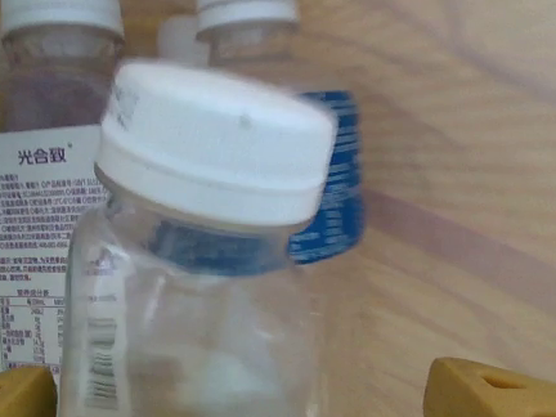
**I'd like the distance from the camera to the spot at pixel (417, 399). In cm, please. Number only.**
15.6

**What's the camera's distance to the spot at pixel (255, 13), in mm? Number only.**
143

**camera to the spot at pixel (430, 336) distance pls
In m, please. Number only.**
0.148

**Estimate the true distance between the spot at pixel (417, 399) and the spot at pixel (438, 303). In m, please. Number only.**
0.034

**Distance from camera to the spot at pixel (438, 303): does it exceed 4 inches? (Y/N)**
Y

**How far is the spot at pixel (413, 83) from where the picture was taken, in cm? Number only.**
13.3

